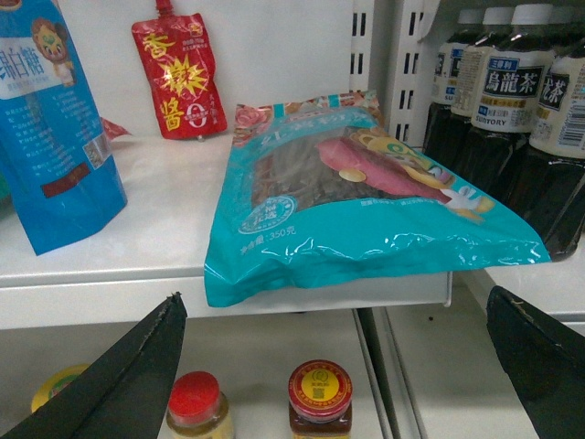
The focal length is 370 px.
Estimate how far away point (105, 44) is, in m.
0.468
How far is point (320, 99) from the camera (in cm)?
51.8
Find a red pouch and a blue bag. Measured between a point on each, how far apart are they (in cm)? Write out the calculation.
Red pouch: pixel (178, 79), depth: about 47.8 cm
Blue bag: pixel (50, 119), depth: about 25.6 cm
Offset across the image: about 11.9 cm
Depth offset = 47.8 - 25.6 = 22.2 cm
Total distance = sqrt(offset across the image^2 + depth offset^2) = sqrt(11.9^2 + 22.2^2) = 25.2 cm
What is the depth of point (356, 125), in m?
0.363
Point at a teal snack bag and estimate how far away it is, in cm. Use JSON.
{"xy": [347, 210], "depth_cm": 23.3}
